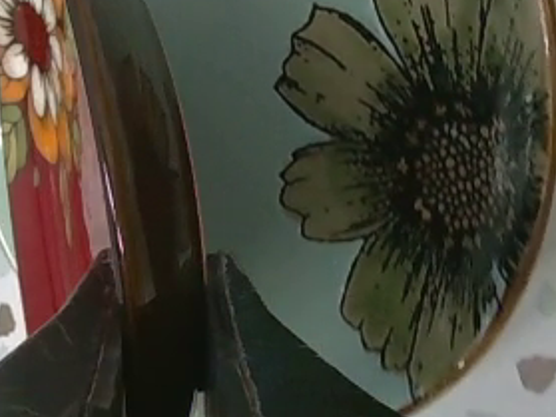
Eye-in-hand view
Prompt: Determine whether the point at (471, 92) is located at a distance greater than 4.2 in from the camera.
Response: Yes.

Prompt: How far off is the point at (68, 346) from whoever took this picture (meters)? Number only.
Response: 0.094

